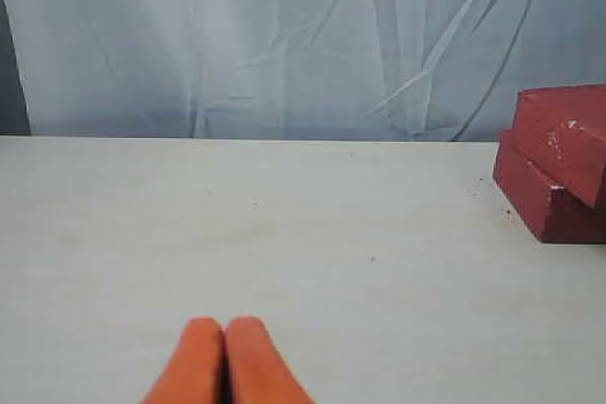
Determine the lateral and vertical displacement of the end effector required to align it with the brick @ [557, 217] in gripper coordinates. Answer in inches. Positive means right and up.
[10.2, -4.3]

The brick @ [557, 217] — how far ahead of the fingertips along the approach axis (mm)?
346

